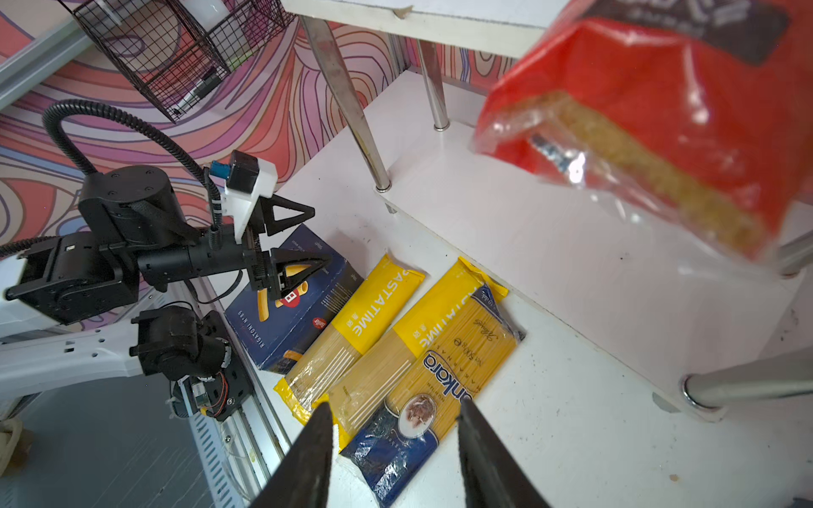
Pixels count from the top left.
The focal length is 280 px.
**Question:** Would the yellow PASTATIME bag at (382, 295) go between two walls 3.6 cm apart? Answer yes or no.
**Answer:** No

**Question:** Compute the depth of the red bag at (656, 101) in camera coordinates.
**Answer:** About 6.4 cm

**Question:** what depth is the yellow PASTATIME bag at (382, 295) at
**Answer:** About 45.7 cm

**Question:** How far are the red bag at (656, 101) and the yellow PASTATIME bag at (382, 295) from each other?
**Answer:** About 41.1 cm

